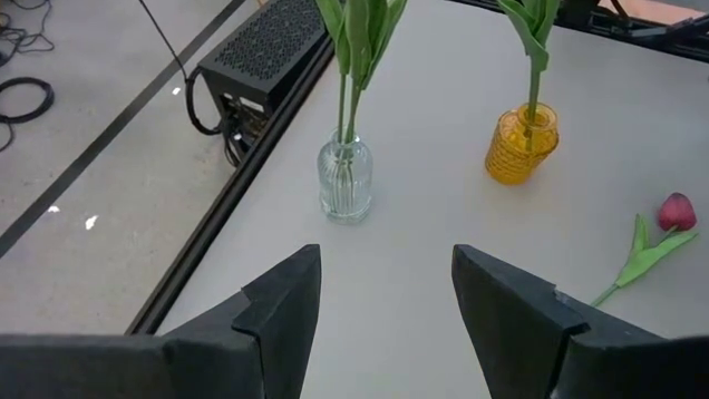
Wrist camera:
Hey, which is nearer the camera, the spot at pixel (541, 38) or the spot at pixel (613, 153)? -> The spot at pixel (541, 38).
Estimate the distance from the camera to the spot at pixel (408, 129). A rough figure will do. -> 517 mm.
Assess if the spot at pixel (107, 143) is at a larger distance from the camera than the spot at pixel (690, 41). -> Yes.
